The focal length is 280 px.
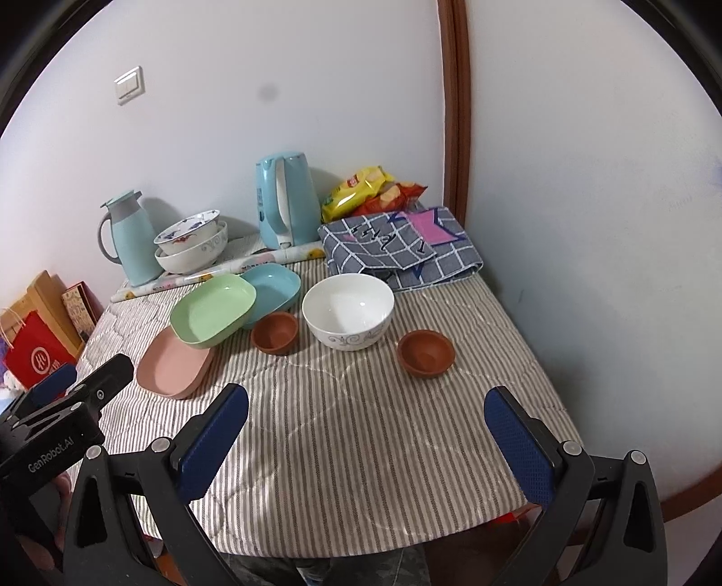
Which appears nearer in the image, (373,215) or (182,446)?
(182,446)

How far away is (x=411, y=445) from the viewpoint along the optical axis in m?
0.274

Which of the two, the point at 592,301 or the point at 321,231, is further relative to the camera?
the point at 321,231

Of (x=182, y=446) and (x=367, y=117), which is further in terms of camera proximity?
(x=367, y=117)

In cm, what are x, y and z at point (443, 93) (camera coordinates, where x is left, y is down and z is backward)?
(-19.4, -54.0, -52.5)

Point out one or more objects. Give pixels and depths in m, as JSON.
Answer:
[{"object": "blue plate", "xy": [275, 286], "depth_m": 0.483}, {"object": "pink plate", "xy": [173, 365], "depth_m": 0.359}, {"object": "green plate", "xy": [213, 310], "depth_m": 0.408}, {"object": "white bowl", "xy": [347, 310], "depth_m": 0.404}]

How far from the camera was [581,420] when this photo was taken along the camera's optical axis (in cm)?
35.5

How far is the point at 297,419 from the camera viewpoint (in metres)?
0.300

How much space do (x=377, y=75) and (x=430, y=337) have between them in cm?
59.9

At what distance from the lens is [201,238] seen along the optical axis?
1.663ft

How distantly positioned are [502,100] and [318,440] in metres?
0.666

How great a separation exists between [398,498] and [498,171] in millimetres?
618

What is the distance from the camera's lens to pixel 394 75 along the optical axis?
0.487 meters

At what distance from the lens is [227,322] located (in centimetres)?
38.5

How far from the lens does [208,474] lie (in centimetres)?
6.9

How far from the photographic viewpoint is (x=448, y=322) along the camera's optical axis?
15.98 inches

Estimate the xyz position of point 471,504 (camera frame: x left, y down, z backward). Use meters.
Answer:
(-0.106, 0.201, -0.215)

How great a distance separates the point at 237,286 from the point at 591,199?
57.4 cm
